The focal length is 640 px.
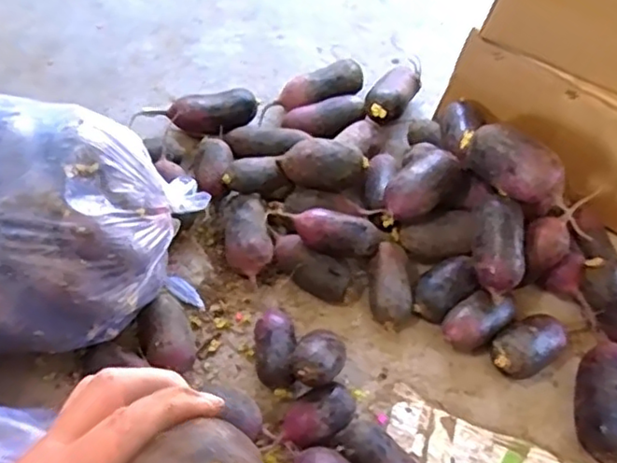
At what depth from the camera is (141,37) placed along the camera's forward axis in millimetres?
1089

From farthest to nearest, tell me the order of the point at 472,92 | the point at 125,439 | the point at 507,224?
the point at 472,92, the point at 507,224, the point at 125,439

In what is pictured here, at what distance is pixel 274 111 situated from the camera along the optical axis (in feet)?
3.353

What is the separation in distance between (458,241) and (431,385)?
0.651 feet

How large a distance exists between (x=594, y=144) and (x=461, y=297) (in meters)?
0.276

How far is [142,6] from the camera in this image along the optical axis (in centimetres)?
115.0

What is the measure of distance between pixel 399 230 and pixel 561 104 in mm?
269

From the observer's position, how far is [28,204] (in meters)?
0.639

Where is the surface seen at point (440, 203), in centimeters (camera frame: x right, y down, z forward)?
(17.8, -3.9, 88.5)

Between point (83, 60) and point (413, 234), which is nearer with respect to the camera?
point (413, 234)

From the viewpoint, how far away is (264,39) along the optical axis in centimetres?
115.1

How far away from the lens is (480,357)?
861 millimetres

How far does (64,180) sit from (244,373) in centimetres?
32.5

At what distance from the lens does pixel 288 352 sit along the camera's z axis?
0.770 m

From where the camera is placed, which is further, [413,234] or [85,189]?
[413,234]

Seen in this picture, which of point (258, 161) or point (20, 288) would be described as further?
point (258, 161)

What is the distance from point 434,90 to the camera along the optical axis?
1.119m

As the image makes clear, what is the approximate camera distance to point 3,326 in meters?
0.643

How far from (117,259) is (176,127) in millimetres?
334

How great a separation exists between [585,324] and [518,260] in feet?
0.528

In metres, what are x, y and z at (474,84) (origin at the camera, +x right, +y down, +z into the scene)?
(0.236, -0.210, 0.933)

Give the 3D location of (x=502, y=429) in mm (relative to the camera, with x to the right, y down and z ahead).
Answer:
(242, 248, 819)

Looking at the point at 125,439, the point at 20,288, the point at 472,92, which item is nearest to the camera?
the point at 125,439
